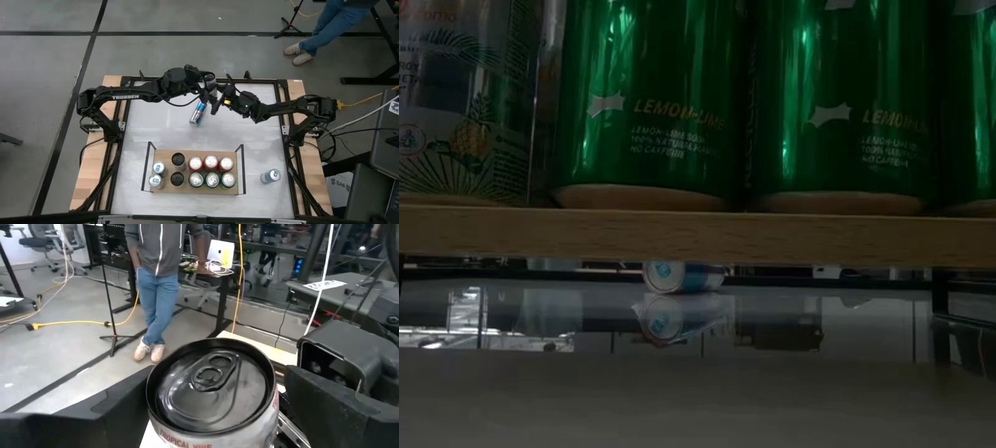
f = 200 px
How far does the pull-tab lid @ 209,376 lie from the point of view of this shot?
A. 0.18 m
B. 0.10 m
B
How far does point 241,353 lie from the point of view of this shot?
A. 0.11 m
B. 0.06 m
A
How far does point 46,328 lie from the point of view of this shot?
A. 1.12 m
B. 2.38 m
B
How far does point 166,261 lie from the point of view of this shot?
A. 1.54 m
B. 0.77 m
A
How far does point 221,275 lie from the point of view of this shot?
A. 1.84 m
B. 1.18 m
A
How far does point 2,395 lie from the point of view of this shot?
A. 3.81 m
B. 0.97 m
C. 1.53 m
D. 2.42 m
C
